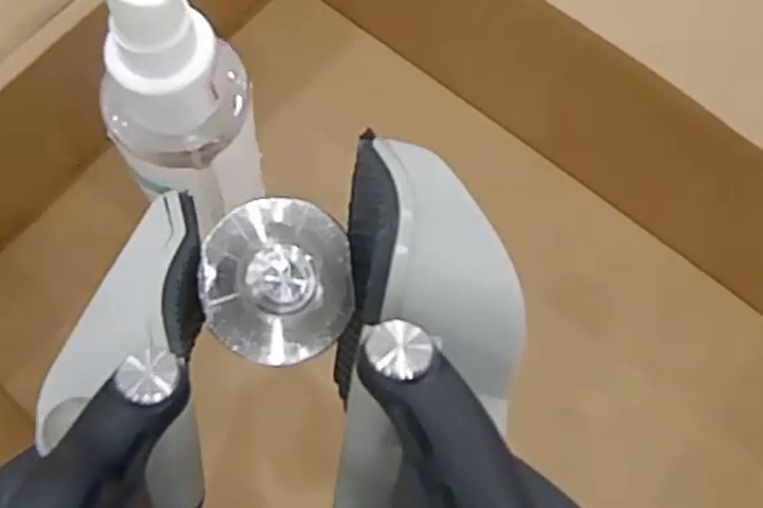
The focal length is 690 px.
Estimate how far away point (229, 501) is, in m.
0.224
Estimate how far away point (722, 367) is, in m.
0.236
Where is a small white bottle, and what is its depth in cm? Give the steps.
Pixel: (172, 90)
Endpoints: (106, 127), (230, 47)
Apparent span = √((230 - 106)² + (127 - 47)²) = 148 px
Real span ≈ 3.6 cm
Distance from the camera = focal length × real span / apparent span = 690 × 3.6 / 148 = 16.8 cm
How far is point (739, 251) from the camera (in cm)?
23.0
